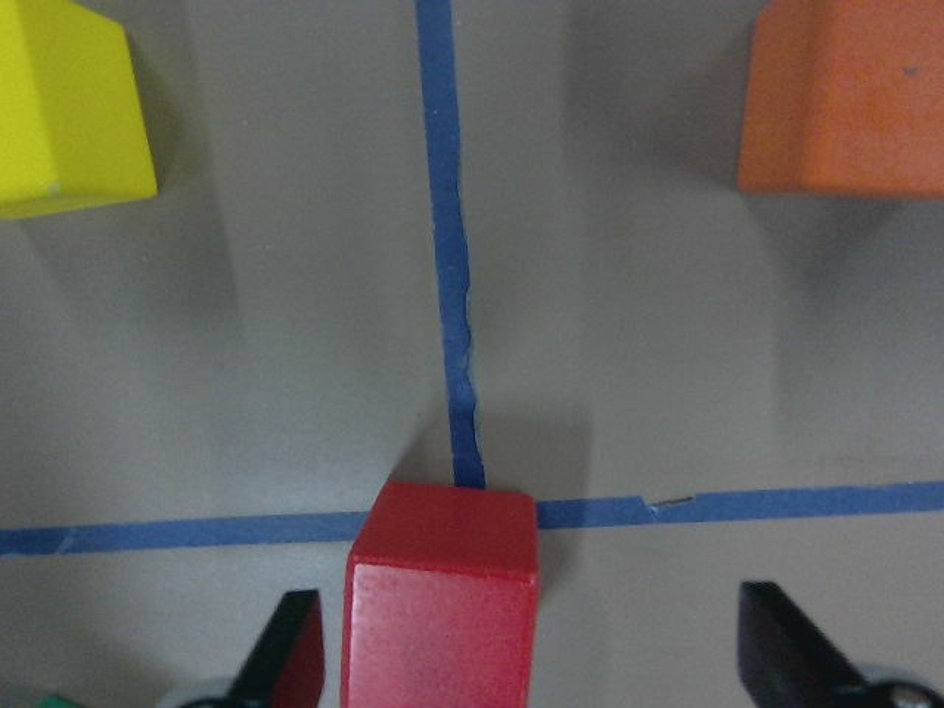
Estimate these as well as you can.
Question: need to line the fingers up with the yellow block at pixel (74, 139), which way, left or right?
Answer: Left, that's it.

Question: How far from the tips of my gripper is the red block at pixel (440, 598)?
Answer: 2.6 cm from the fingertips.

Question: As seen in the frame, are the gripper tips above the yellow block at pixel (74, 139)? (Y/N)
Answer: N.

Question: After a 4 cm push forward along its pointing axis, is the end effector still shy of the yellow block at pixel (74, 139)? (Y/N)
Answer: N

